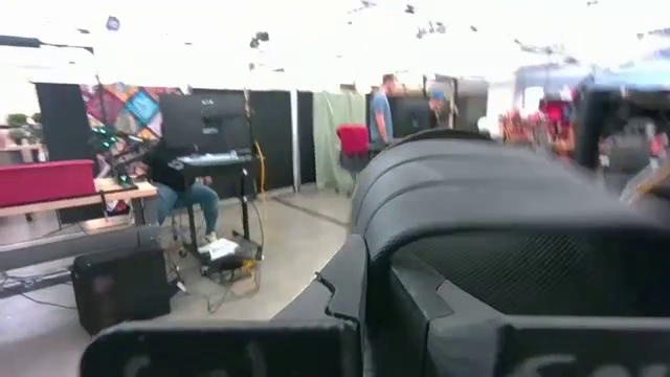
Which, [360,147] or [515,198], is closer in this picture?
[515,198]

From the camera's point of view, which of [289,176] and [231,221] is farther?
[289,176]

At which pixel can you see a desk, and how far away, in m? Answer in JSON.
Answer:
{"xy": [134, 193], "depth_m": 2.390}

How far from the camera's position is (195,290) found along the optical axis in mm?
2640

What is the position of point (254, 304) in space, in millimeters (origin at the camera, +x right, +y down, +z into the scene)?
(-608, 824, 2474)

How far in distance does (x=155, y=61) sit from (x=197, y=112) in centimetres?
203.5

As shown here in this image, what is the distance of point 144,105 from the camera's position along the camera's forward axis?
4208mm

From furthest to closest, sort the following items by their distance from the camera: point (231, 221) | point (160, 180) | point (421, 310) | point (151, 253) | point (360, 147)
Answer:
point (360, 147) > point (231, 221) > point (160, 180) > point (151, 253) > point (421, 310)

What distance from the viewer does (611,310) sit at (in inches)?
5.04

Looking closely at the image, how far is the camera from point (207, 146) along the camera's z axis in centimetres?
290.8

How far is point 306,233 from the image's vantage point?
12.832 feet

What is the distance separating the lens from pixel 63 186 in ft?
6.92

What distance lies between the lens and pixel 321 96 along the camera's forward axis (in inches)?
223.64

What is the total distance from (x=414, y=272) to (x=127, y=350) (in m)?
0.06

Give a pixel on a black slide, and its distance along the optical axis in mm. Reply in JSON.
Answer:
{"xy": [492, 224], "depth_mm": 90}

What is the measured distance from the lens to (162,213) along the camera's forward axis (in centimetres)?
274.3

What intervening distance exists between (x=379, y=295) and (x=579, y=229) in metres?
0.06

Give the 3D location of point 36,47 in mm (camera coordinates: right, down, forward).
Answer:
(-2266, -1080, 2519)

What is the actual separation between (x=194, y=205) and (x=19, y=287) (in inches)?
50.86
